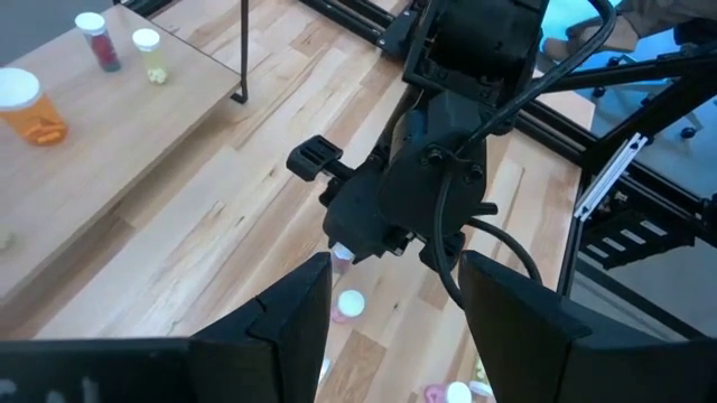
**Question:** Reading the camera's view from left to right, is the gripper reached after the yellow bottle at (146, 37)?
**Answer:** Yes.

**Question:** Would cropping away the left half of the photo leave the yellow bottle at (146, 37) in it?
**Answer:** No.

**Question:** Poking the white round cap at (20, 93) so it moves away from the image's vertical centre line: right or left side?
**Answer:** Right.

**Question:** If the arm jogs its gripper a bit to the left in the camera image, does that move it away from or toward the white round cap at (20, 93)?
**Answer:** Toward.

